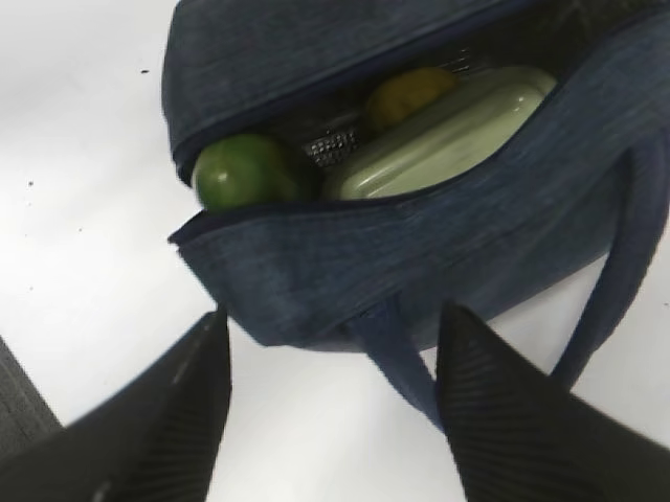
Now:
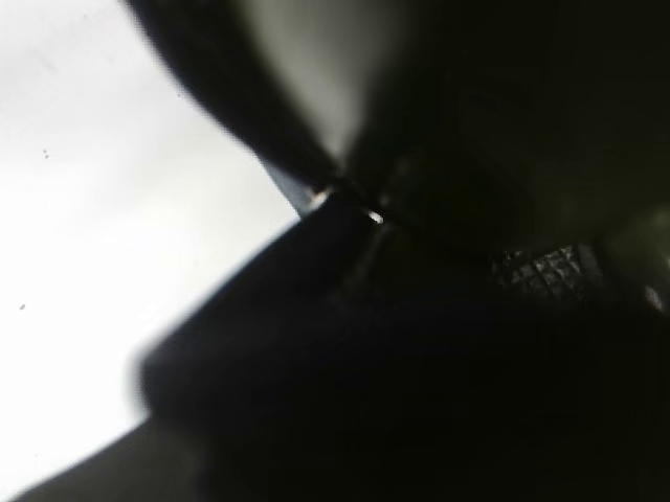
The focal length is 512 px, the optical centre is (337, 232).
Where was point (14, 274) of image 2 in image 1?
[73, 214]
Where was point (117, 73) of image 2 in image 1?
[128, 95]
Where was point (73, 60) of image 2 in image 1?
[98, 81]
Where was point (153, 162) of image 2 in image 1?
[153, 155]
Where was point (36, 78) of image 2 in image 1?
[73, 92]
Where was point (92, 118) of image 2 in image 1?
[114, 124]
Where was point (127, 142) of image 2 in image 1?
[136, 141]
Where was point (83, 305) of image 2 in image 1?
[116, 233]
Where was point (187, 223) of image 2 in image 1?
[173, 192]
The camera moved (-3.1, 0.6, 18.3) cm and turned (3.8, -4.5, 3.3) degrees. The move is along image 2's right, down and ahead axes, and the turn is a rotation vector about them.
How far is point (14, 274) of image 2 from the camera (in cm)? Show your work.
Match in image 1: (73, 214)
Lens distortion: small
Corrected for the turn = (73, 214) rotated by (-3.8, 4.5, -3.3) degrees = (122, 262)
Parallax in x = 122 - 14 = 108 px
Pixels from centre = 122 - 337 = -215 px
Depth = (focal length * move right - pixels from centre * move ahead) / parallax = (512 * (-3.1) - (-215) * 18.3) / 108 = (-1587.2 - (-3934.5)) / 108 = 2347.3 / 108 = 21.7 cm
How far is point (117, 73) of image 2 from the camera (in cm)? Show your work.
Match in image 1: (128, 95)
Lens distortion: small
Corrected for the turn = (128, 95) rotated by (-3.8, 4.5, -3.3) degrees = (170, 145)
Parallax in y = 145 - 73 = 72 px
Pixels from centre = 145 - 232 = -87 px
Depth = (focal length * move down - pixels from centre * move ahead) / parallax = (512 * 0.6 - (-87) * 18.3) / 72 = (307.2 - (-1592.1)) / 72 = 1899.3 / 72 = 26.4 cm
